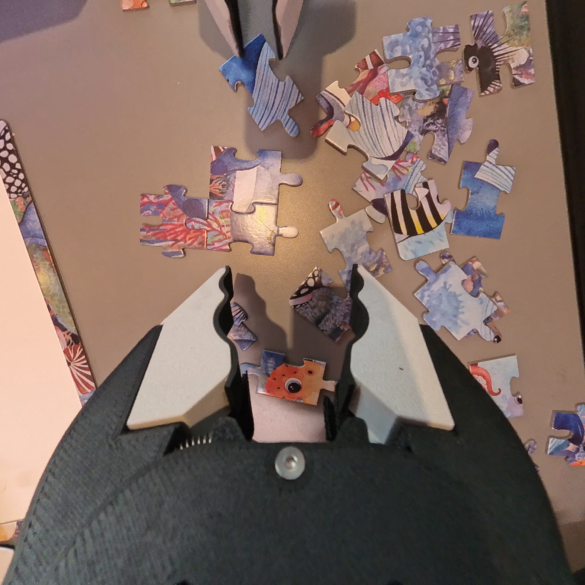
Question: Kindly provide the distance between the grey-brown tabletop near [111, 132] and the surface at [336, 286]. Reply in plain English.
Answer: Taking depth into account, the grey-brown tabletop near [111, 132] and the surface at [336, 286] are 7.2 in apart.

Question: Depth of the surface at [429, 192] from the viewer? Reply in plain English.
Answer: The distance between the lens and the surface at [429, 192] is 6.4 in.

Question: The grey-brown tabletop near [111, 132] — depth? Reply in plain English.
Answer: The grey-brown tabletop near [111, 132] is at a depth of 6.4 in.

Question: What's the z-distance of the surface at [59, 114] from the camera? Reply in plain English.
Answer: From the viewpoint of this photo, the surface at [59, 114] is 6.4 in away.

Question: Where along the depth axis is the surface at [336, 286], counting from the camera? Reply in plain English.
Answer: Seen from the camera, the surface at [336, 286] lies at a depth of 6.8 in.

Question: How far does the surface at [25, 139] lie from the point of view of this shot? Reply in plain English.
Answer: The surface at [25, 139] appears at a camera distance of 6.5 in.

